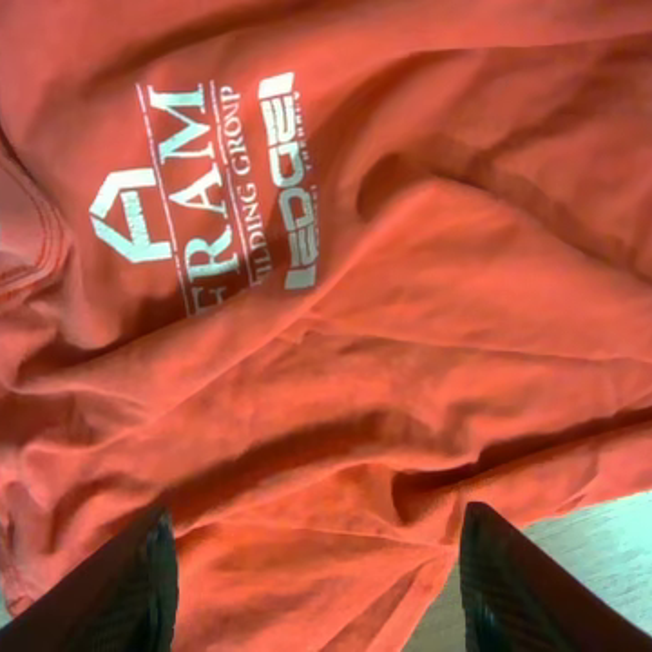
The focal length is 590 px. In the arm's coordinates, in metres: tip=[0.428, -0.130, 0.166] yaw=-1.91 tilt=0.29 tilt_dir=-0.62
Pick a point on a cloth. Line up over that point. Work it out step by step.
Cloth: pixel (442, 254)
Going straight down, the gripper lands at: (289, 332)
Offset right in the image: about 0.068 m
Offset up in the image: about 0.036 m
Image right, in the arm's axes = (cos(yaw), sin(yaw)) = (cos(-1.91), sin(-1.91)) = (-0.333, -0.943)
Image up, in the arm's axes = (-sin(yaw), cos(yaw)) = (0.943, -0.333)
Move = offset right * image right + offset up * image up = 0.068 * (-0.333, -0.943) + 0.036 * (0.943, -0.333) = (0.011, -0.076) m
New position = tip + move = (0.428, -0.130) + (0.011, -0.076) = (0.439, -0.206) m
Distance to move = sqrt(0.011^2 + (-0.076)^2) = 0.077 m
Lined up to begin with (within 0.02 m)? 0.077 >= 0.02, so no
